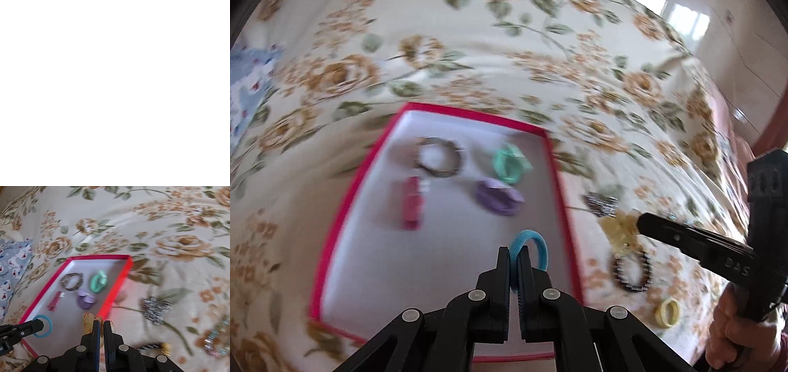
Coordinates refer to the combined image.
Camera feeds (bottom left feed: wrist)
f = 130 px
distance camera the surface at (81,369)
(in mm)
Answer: Its depth is about 59 mm.
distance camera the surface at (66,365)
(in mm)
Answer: Close to 54 mm.
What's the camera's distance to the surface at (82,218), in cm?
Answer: About 47.6 cm from the camera.
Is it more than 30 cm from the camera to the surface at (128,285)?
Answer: Nope
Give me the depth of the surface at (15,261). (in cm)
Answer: Approximately 52.9 cm.
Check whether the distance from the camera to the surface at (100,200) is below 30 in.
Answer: Yep
